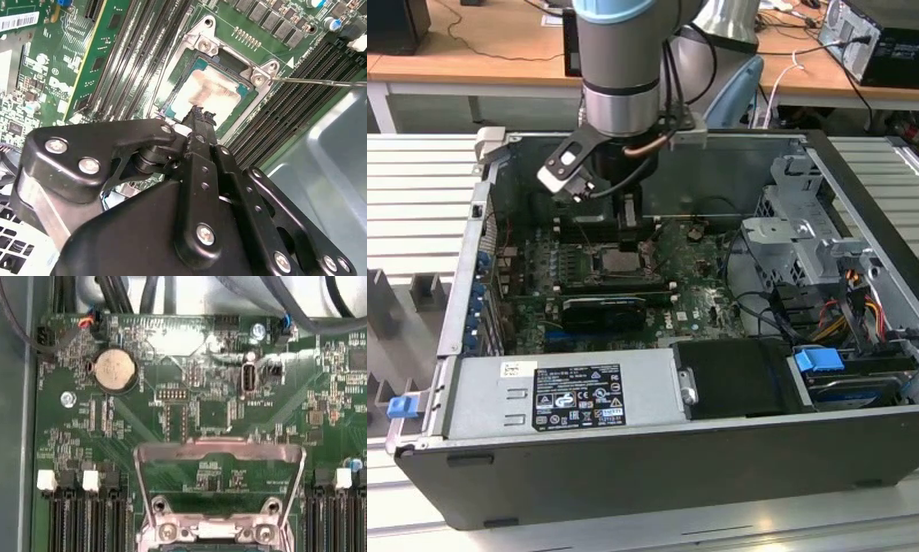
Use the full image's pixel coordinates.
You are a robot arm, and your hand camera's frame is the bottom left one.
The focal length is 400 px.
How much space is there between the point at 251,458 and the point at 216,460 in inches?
0.68

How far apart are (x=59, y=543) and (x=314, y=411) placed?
0.459ft

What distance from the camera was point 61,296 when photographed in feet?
0.740

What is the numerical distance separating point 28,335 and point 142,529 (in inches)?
4.27

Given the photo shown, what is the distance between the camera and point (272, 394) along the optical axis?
0.649ft

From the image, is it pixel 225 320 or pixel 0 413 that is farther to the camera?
pixel 225 320

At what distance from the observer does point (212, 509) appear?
19.0 centimetres

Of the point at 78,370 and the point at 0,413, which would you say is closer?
the point at 0,413

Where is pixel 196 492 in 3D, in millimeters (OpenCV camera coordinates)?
(7, 38, 192)

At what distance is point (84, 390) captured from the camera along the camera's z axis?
0.203 m

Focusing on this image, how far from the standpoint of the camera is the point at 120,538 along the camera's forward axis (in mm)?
189

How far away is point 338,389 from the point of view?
197 mm

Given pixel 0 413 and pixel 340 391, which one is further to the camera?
pixel 340 391

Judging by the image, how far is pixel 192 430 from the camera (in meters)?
0.197

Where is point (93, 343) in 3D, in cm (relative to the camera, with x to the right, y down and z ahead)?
(-4.5, -3.5, 20.7)

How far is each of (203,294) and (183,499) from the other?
0.365 feet

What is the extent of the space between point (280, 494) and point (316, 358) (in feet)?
0.233

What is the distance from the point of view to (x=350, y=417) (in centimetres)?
19.4

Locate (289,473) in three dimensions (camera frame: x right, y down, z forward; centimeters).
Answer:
(5.2, 2.9, 19.0)

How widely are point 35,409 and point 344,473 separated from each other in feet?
0.499

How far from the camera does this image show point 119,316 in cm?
20.9
